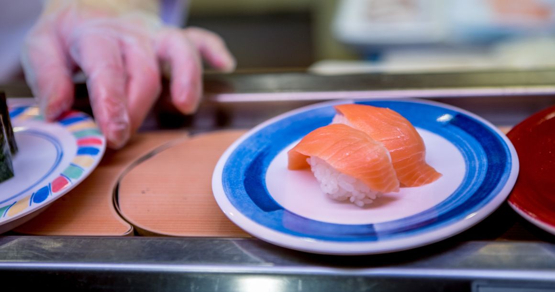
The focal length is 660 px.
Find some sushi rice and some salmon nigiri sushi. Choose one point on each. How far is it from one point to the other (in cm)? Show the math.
Sushi rice: pixel (340, 184), depth ≈ 32.2 cm
Salmon nigiri sushi: pixel (345, 163), depth ≈ 31.7 cm
Gap in the image plane ≈ 1.0 cm
Depth gap = 32.2 − 31.7 = 0.5 cm
Straight-line distance = √(gap in the image plane² + depth gap²) = √(1.0² + 0.5²) = 1.1 cm
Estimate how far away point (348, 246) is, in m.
0.280
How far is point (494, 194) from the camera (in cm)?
29.6
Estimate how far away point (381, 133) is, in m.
0.341
